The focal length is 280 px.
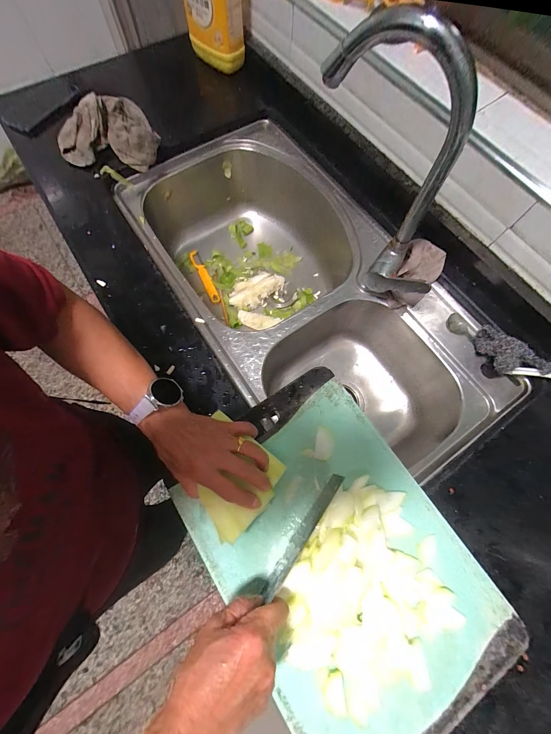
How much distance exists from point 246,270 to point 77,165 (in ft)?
1.340

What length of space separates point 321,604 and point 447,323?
0.484m

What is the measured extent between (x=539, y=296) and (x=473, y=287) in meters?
0.100

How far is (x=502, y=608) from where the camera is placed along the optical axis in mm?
351

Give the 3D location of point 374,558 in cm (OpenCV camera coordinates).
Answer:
(12.7, 24.5, 35.7)

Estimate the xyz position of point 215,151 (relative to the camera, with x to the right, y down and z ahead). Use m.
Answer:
(-0.134, -0.484, 0.624)

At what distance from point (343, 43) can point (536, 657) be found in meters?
0.763

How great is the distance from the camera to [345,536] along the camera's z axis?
1.128ft

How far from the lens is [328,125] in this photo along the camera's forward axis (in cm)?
59.7

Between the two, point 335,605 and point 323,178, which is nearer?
point 335,605

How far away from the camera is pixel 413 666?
326 mm

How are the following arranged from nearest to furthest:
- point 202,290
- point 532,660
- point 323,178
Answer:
point 532,660 < point 323,178 < point 202,290

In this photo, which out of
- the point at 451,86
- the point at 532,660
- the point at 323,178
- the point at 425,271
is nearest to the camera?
the point at 451,86

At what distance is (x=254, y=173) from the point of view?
0.703 metres

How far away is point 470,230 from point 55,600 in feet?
2.386

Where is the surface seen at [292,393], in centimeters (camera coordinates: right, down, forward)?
(2.7, 4.2, 43.5)

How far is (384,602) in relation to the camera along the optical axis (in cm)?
34.5

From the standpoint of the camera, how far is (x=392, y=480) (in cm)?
39.3

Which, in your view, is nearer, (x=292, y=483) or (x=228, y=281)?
(x=292, y=483)

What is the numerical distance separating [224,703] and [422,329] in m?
0.553

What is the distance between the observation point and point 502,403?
46.6 centimetres

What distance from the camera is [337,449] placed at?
0.408 m

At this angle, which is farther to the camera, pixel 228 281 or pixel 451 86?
pixel 228 281
